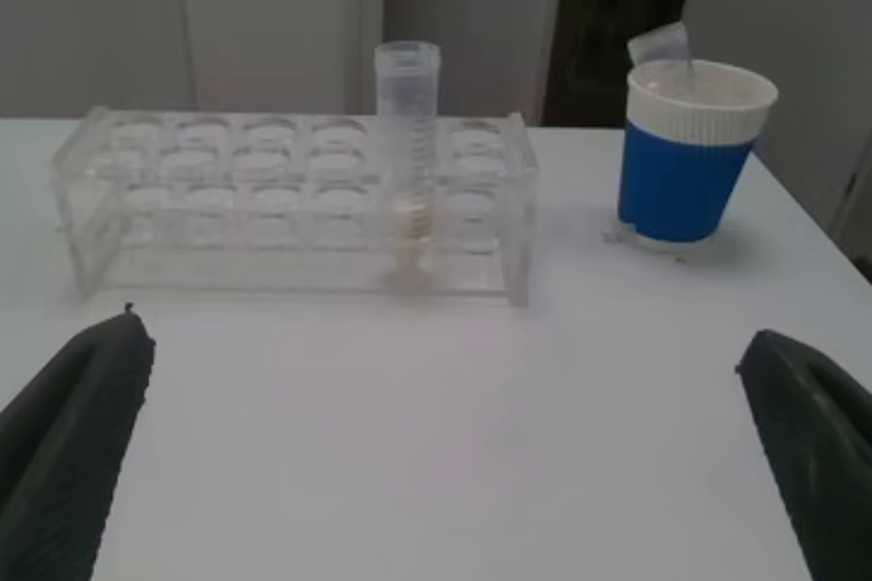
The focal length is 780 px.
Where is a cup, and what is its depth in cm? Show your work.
Pixel: (700, 102)
Edges: (688, 246), (706, 60)
Apparent size = √((706 - 688)² + (246 - 60)²) = 187 px
True size ≈ 10.4 cm
Depth = focal length · true size / apparent size = 780 · 10.4 / 187 = 43.4 cm
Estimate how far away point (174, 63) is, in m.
1.329
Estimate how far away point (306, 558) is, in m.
0.287
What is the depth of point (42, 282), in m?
0.427
